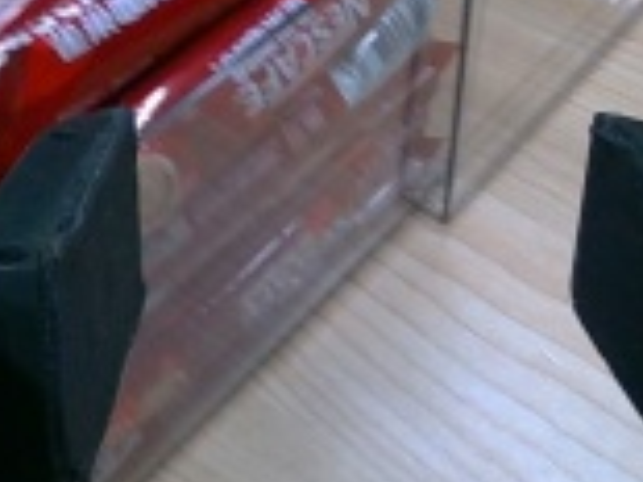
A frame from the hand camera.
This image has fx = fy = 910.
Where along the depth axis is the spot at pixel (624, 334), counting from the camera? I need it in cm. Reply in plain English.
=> About 9.8 cm.
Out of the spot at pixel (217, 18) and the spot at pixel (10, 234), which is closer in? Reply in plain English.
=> The spot at pixel (10, 234) is in front.
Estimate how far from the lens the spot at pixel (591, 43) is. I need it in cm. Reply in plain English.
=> Around 27.5 cm.
